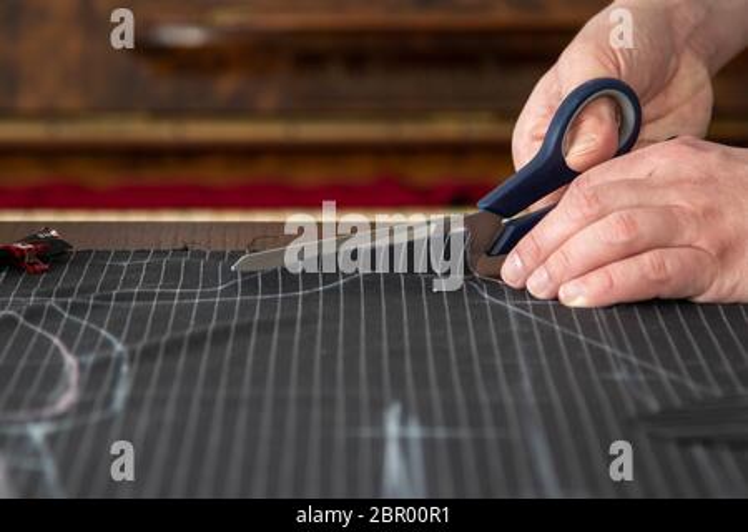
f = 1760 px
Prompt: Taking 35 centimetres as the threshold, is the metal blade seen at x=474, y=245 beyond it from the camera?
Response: Yes.

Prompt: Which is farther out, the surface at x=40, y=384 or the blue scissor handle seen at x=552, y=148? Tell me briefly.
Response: That would be the blue scissor handle seen at x=552, y=148.

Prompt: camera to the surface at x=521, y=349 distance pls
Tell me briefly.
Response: It's roughly 78 centimetres from the lens.

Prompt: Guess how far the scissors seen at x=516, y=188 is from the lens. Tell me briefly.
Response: It's about 86 centimetres away.

